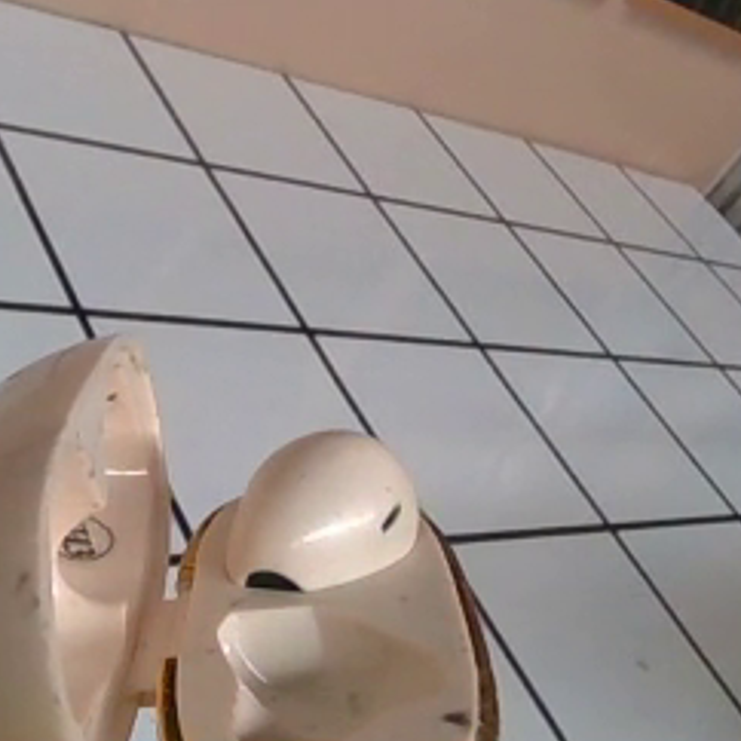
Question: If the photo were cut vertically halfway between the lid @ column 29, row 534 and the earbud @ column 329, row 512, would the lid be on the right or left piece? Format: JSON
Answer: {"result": "left"}

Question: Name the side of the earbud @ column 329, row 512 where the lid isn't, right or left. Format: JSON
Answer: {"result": "right"}

